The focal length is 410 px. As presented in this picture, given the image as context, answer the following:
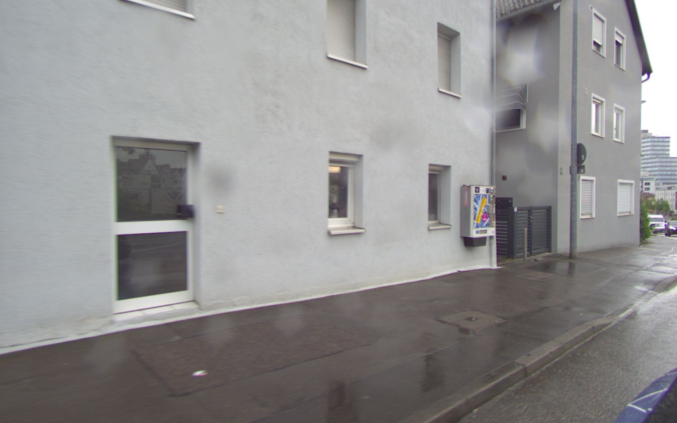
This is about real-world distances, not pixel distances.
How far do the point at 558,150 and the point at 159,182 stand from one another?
1166 cm

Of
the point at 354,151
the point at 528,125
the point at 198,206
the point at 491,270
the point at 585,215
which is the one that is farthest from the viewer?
the point at 585,215

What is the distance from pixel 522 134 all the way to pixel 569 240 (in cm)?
346

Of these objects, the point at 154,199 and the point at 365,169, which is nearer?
the point at 154,199

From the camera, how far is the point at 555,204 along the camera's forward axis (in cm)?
1241

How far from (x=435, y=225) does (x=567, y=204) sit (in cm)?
662

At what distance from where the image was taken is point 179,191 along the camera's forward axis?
187 inches

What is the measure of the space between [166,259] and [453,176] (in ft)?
18.9

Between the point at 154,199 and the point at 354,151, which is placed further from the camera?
the point at 354,151

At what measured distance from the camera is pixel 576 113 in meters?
11.5

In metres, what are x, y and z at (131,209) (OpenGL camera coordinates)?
(-2.30, 0.03, -4.39)

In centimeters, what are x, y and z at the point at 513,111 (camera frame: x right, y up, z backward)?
(560, 310, -1339)

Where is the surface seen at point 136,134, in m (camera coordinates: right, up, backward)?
(-2.17, 0.79, -4.23)

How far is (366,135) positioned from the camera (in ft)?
21.5

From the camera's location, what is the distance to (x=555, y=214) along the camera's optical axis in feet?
40.9

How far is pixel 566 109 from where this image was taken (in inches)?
492

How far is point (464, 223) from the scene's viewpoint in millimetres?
8474

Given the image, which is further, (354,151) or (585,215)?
(585,215)

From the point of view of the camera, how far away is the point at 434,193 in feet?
27.7

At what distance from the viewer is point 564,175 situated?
491 inches

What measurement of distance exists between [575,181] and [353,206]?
9.51 meters

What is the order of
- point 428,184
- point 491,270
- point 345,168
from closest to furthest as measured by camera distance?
point 345,168
point 428,184
point 491,270

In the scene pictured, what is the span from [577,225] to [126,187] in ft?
37.6
